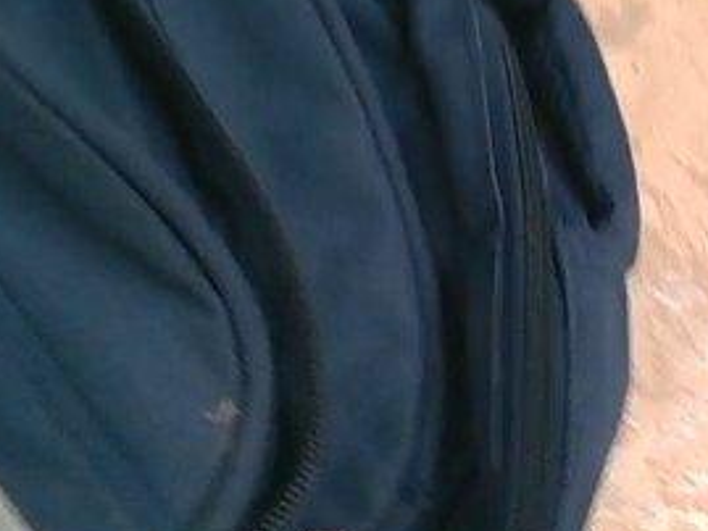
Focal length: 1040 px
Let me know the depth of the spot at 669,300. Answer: 26.2 cm
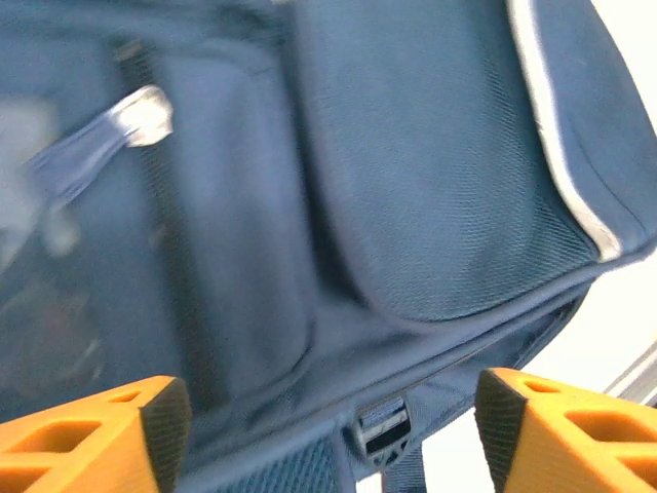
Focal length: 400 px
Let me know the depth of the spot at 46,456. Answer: 6.0 cm
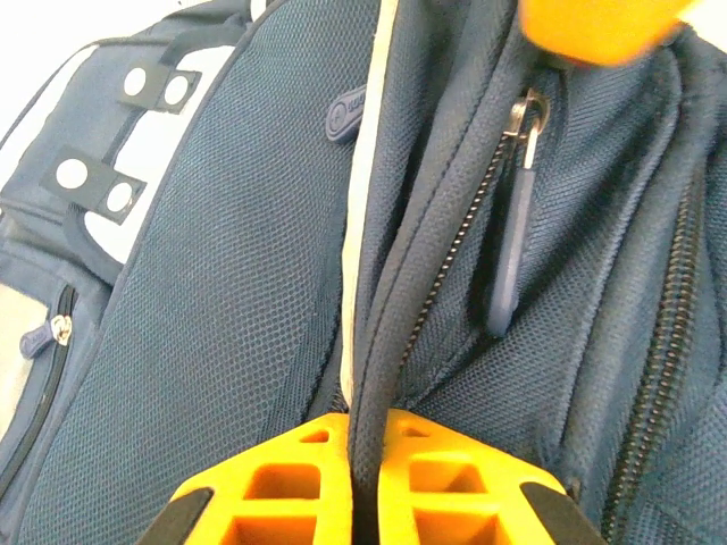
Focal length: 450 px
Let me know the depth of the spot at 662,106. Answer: 10.3 cm
